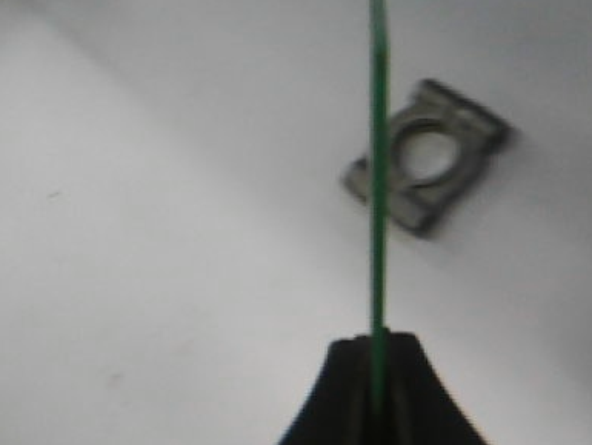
In this image, the depth of the point at (440, 19) is roughly 30.9 cm.
Looking through the camera, the point at (177, 376) is about 28.8 cm away.
The estimated depth of the point at (116, 270) from the camera is 31.3 cm.
From the viewpoint of this photo, the point at (312, 319) is 27.9 cm away.
